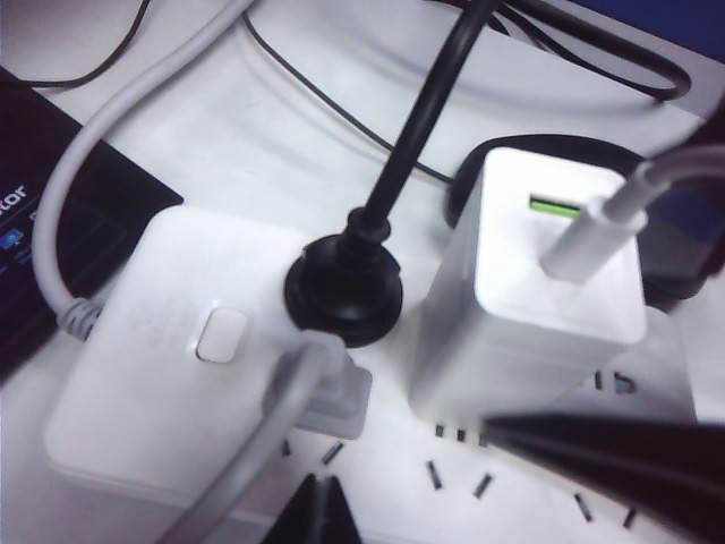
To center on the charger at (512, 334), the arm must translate right.
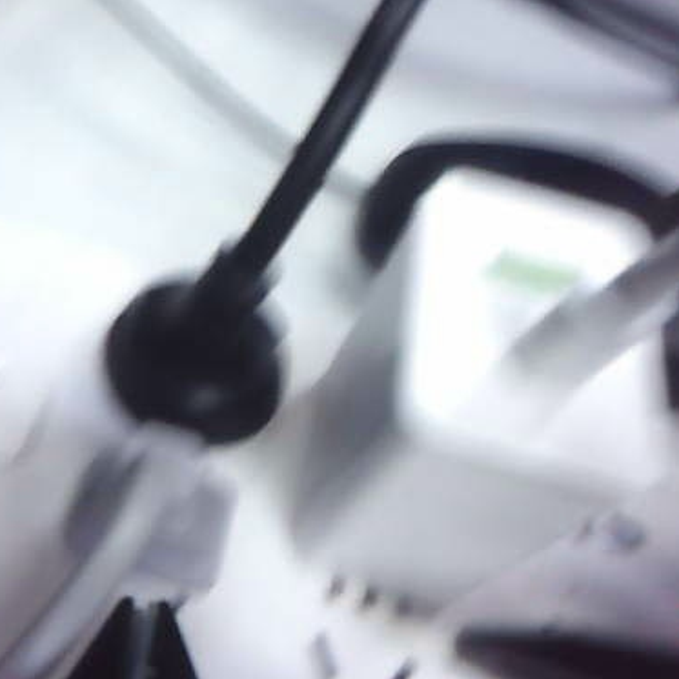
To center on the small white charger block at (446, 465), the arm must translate right.
